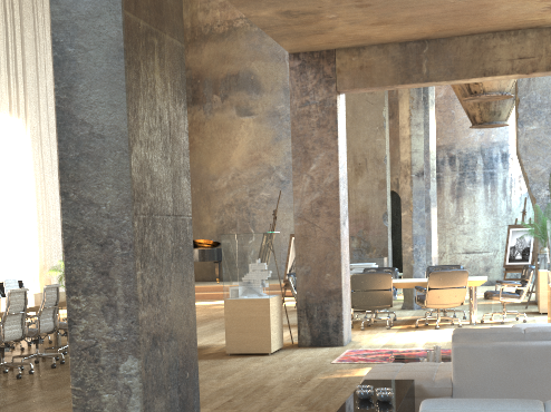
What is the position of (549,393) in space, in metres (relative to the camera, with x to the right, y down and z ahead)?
(1.99, 1.37, 7.24)

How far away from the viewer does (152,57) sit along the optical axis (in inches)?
235

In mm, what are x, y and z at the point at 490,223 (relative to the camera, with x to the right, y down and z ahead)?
(5458, 493, 25864)

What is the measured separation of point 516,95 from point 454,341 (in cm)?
1243

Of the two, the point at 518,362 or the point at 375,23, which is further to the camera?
the point at 375,23

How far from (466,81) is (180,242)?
24.5 ft

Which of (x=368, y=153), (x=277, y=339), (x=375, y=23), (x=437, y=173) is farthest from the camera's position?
(x=437, y=173)

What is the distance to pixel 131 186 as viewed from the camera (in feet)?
18.1

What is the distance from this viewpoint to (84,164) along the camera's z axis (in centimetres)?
557

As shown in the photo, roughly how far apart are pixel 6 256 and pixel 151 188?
16412 mm

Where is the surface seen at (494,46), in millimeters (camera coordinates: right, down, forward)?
(2650, -1913, 12663)

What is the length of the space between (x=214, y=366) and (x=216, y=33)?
57.3 ft

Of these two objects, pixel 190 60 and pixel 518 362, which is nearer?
pixel 518 362

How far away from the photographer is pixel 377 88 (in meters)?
13.0

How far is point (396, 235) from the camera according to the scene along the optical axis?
27059mm

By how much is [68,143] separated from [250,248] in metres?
36.4

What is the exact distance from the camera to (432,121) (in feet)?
77.5

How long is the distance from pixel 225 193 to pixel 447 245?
20.1 feet

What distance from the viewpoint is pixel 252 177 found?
27.1 metres

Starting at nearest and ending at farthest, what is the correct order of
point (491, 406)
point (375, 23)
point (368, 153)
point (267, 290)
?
point (491, 406), point (375, 23), point (368, 153), point (267, 290)

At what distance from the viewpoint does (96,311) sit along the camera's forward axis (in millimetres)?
5534

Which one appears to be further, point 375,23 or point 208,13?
point 208,13

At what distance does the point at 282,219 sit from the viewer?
27.1 m
